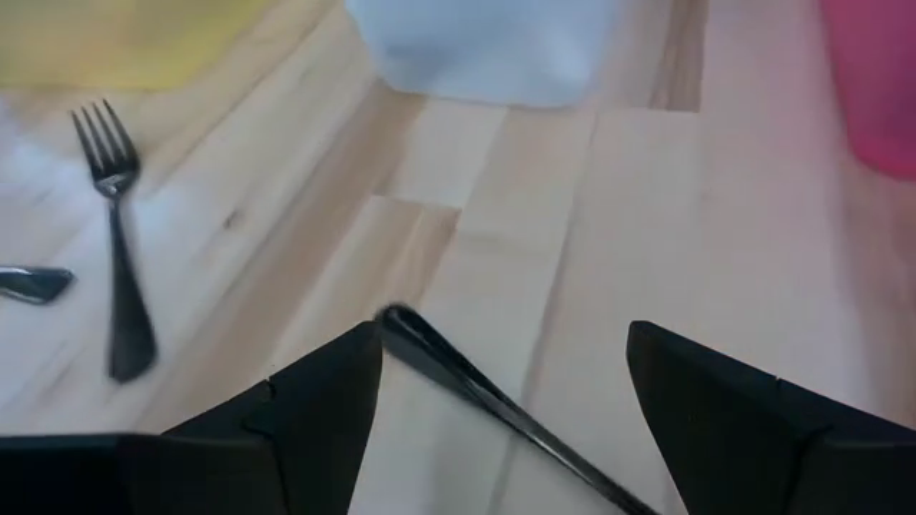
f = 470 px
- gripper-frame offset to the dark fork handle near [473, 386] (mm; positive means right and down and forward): [-7, 31, 26]
